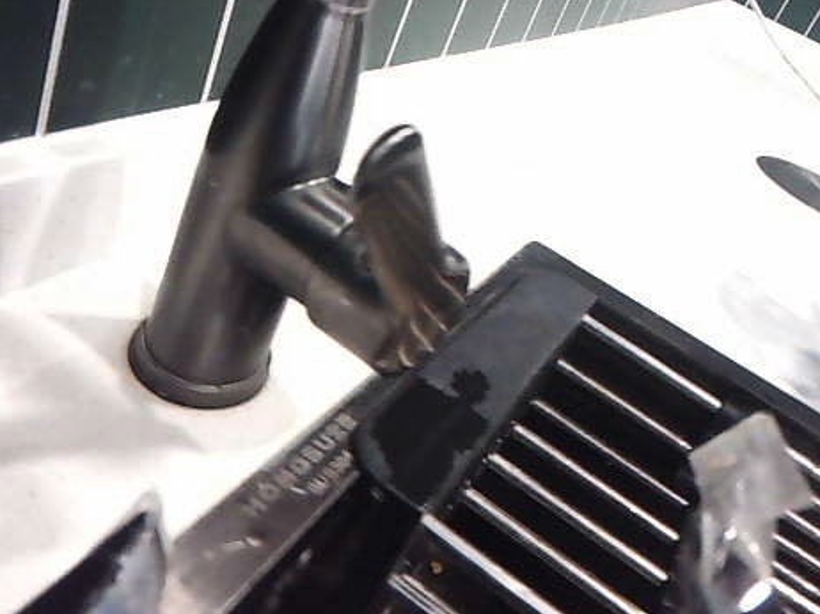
The gripper lines up with the grey faucet at (295, 114) by moving to the left.
Direction to move the gripper sideways, toward the ribbed rack at (710, 417): right.
the grey faucet at (295, 114) is the destination; in depth from the camera, the ribbed rack at (710, 417) goes closer
